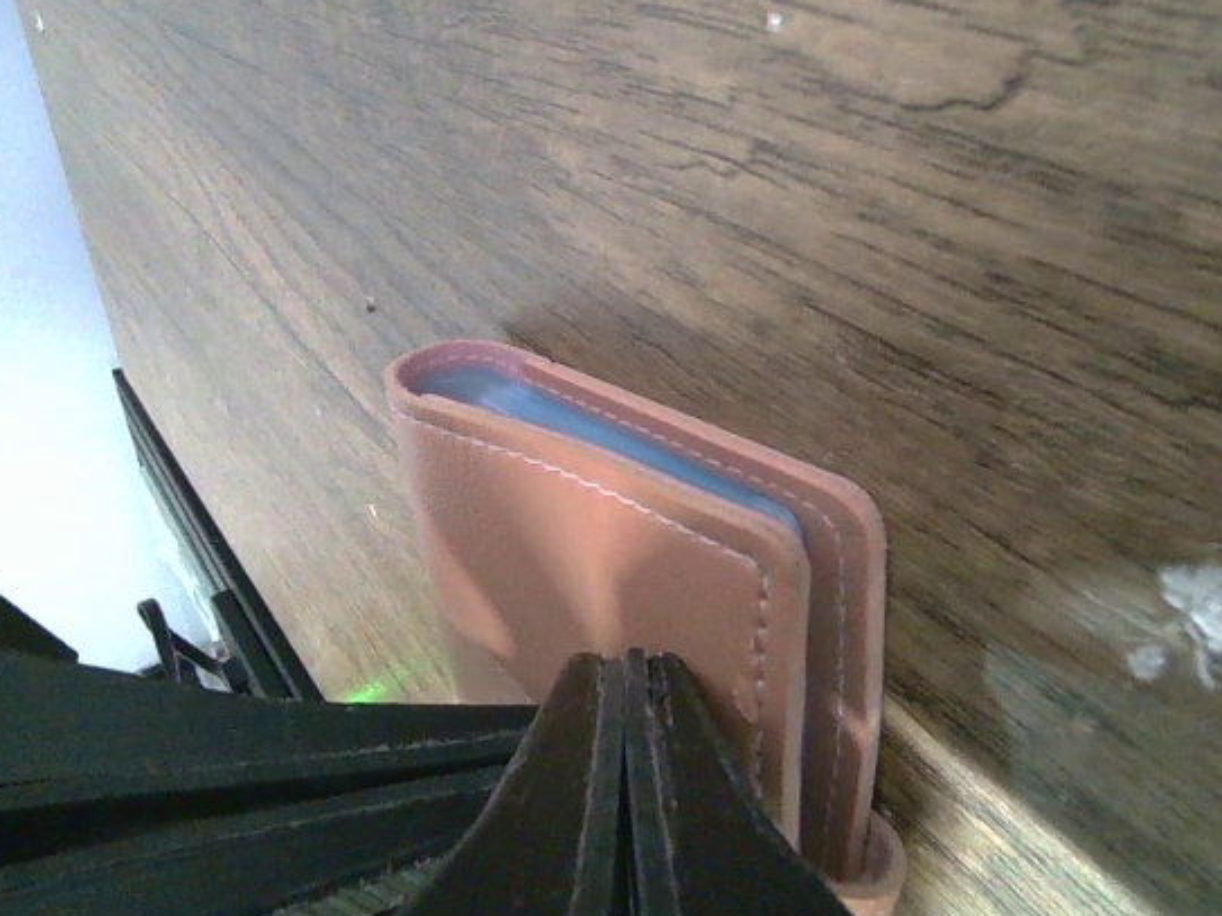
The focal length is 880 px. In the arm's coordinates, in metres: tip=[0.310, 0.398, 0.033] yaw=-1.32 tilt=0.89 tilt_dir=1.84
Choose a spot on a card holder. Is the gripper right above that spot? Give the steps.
Card holder: pixel (565, 545)
Going straight down, the gripper lands at: (635, 697)
Gap right in the picture ≈ -0.013 m
Gap up in the picture ≈ 0.013 m
Picture right, in the arm's axes = (cos(yaw), sin(yaw)) = (cos(-1.32), sin(-1.32)) = (0.248, -0.969)
Picture up, in the arm's axes = (-sin(yaw), cos(yaw)) = (0.969, 0.248)
Move = gap right × picture right + gap up × picture up = -0.013 × (0.248, -0.969) + 0.013 × (0.969, 0.248) = (0.009, 0.016) m
Goal = tip + move = (0.310, 0.398) + (0.009, 0.016) = (0.319, 0.414) m
Distance to move = √(0.009² + 0.016²) = 0.018 m
Lined up (within 0.02 m)? 0.018 < 0.02, so yes
